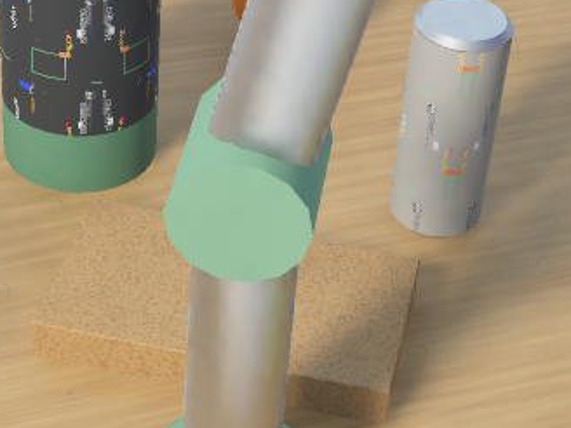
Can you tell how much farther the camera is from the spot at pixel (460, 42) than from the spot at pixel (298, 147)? 240mm.
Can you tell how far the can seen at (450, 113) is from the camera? Close to 890mm.
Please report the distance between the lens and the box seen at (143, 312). About 851mm.
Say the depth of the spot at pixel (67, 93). That's 915mm.
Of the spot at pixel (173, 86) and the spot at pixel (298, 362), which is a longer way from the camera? It would be the spot at pixel (173, 86).
